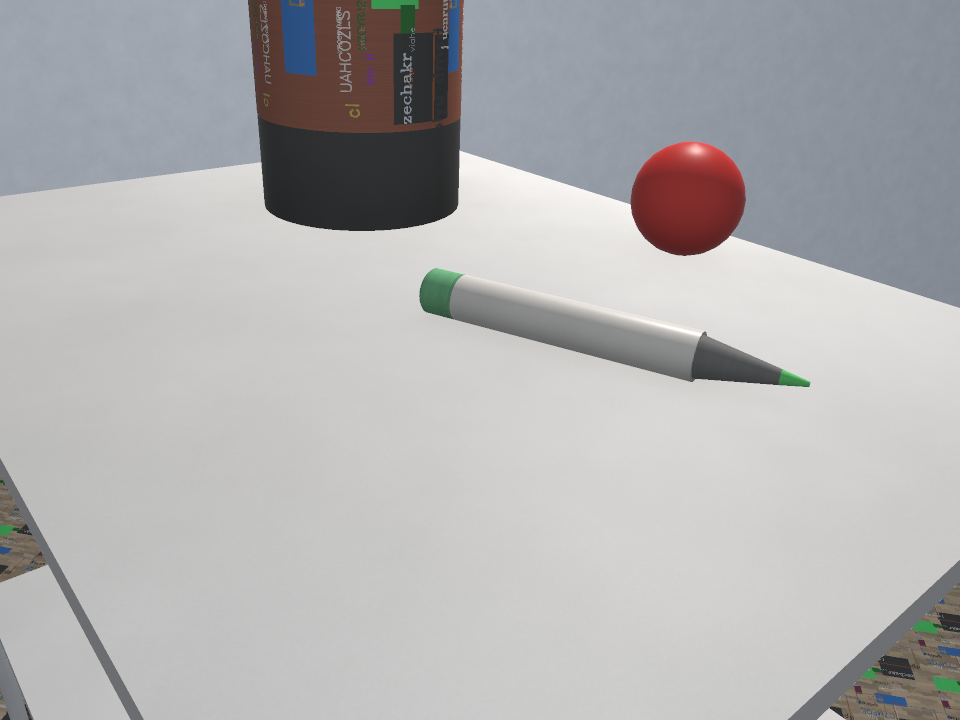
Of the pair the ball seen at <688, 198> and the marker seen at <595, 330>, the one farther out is the ball.
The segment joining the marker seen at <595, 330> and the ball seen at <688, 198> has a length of 9 centimeters.
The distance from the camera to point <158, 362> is 23 centimeters.
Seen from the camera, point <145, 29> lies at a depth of 231 centimeters.
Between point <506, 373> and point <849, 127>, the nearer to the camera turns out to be point <506, 373>.
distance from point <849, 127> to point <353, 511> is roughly 356 centimeters
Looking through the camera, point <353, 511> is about 17 centimeters away.
